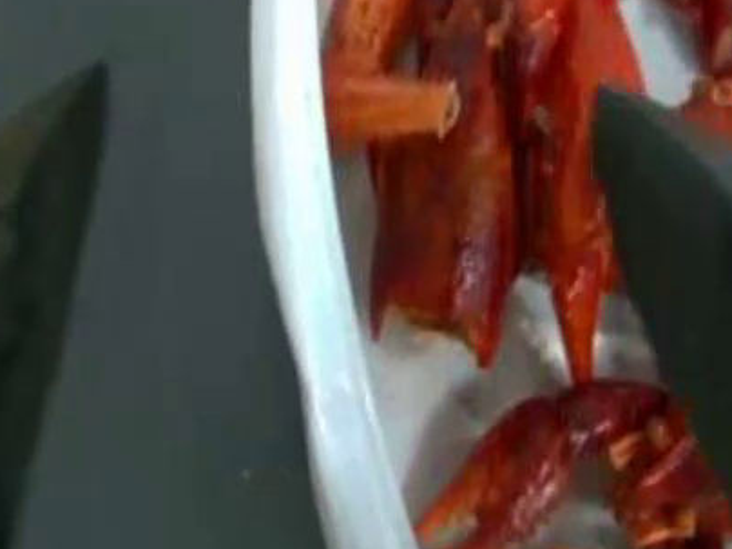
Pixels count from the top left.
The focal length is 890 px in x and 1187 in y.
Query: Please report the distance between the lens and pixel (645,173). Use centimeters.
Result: 13.1 centimeters
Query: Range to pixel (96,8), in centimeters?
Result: 17.8 centimeters
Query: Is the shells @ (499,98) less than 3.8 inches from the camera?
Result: no
